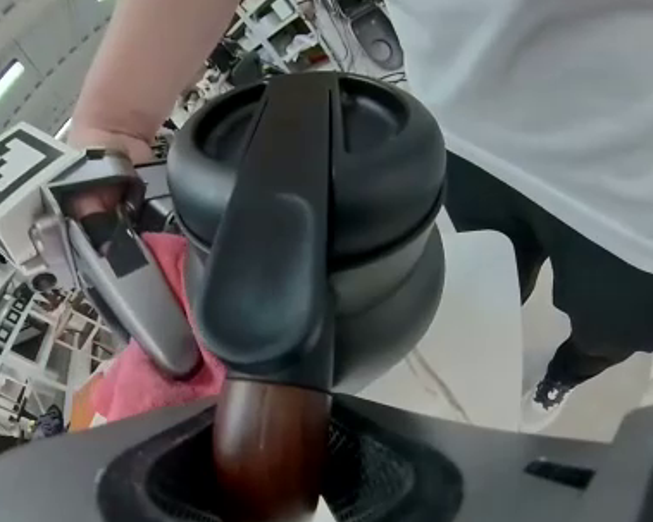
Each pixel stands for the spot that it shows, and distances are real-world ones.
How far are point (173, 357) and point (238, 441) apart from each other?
0.07 metres

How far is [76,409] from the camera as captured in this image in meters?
1.24

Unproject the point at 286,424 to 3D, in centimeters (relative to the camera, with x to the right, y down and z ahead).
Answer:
(-0.9, 4.2, 5.9)

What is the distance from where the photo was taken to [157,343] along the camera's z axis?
106 mm

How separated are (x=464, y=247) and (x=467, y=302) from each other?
0.06 meters

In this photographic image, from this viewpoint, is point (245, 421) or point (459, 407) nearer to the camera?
point (245, 421)

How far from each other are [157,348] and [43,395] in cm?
290.8

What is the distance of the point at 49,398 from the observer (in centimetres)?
133.1

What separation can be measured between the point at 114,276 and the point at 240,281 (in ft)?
0.29

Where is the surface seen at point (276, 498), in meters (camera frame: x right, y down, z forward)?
(-0.011, 0.071, 0.060)

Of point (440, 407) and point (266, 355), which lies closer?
point (266, 355)

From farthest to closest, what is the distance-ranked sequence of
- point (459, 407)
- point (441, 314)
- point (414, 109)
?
point (441, 314)
point (459, 407)
point (414, 109)

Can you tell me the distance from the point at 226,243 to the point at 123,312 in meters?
0.08

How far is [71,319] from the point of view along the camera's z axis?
69.54 inches

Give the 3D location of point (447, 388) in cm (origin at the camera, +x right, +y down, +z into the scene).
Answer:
(10.5, 10.5, 20.4)

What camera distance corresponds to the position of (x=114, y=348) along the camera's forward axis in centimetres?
207.7

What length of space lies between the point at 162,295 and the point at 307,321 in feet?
0.30

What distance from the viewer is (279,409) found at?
0.06 m

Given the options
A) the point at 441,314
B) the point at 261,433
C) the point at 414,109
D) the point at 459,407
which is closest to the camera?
the point at 261,433

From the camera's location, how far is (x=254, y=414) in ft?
0.19

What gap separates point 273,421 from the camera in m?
0.06

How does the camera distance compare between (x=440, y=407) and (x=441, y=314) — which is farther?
(x=441, y=314)

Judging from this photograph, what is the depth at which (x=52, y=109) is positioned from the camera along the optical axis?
8.485 ft
